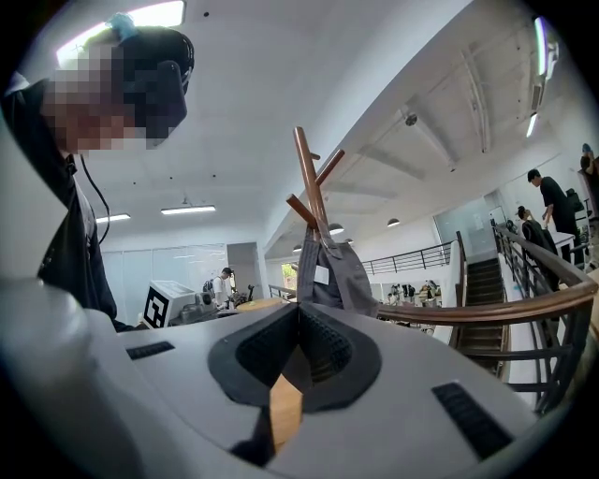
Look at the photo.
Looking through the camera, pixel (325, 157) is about 1.11 m away.
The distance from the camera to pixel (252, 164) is 2.94 m.
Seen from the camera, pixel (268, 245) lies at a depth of 3.88 m.
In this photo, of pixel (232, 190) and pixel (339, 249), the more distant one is pixel (232, 190).
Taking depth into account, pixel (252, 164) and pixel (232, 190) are 1.07 m apart.
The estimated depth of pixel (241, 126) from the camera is 2.04 m.
